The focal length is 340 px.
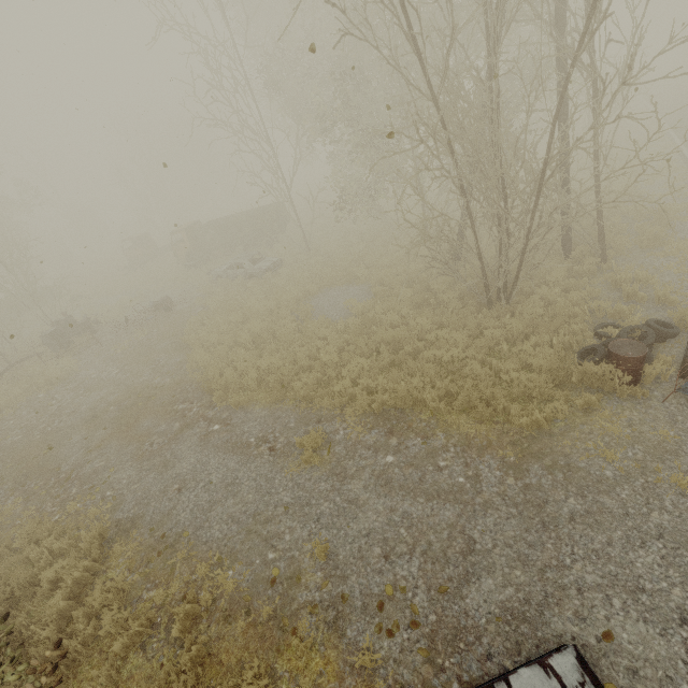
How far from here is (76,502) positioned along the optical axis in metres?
8.38

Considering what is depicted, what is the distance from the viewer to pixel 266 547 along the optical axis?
6184 mm

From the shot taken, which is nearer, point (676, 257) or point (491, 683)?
point (491, 683)

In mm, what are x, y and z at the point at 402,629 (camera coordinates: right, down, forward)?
(802, 3909, 4711)

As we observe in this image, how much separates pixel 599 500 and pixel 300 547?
486 cm

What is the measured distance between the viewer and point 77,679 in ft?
17.1

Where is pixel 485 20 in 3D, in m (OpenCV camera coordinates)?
(2.97, -6.79, 7.23)

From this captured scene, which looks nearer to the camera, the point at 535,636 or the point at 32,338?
the point at 535,636

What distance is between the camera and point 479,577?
4.97m

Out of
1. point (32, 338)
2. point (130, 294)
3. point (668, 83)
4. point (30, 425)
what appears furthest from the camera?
point (668, 83)

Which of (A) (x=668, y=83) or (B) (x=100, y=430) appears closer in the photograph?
(B) (x=100, y=430)

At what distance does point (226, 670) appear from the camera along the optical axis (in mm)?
4844

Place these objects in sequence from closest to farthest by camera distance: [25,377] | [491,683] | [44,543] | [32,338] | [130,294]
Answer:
[491,683] < [44,543] < [25,377] < [32,338] < [130,294]

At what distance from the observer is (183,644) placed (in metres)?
5.25

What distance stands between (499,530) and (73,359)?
18103 millimetres

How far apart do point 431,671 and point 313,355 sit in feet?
25.6

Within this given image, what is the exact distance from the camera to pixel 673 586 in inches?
166

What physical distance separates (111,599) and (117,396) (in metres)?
7.78

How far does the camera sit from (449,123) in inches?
298

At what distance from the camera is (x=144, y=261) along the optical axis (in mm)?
29203
